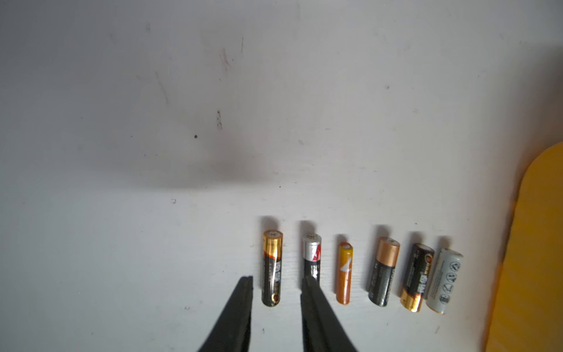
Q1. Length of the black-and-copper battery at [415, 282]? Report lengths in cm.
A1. 5.1 centimeters.

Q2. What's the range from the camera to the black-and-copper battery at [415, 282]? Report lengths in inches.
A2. 6.1 inches.

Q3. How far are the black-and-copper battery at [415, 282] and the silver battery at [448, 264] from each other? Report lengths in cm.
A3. 3.1 centimeters.

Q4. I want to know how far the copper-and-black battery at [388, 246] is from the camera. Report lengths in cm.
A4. 14.9 centimeters.

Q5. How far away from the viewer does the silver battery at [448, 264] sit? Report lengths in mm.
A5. 157 millimeters.

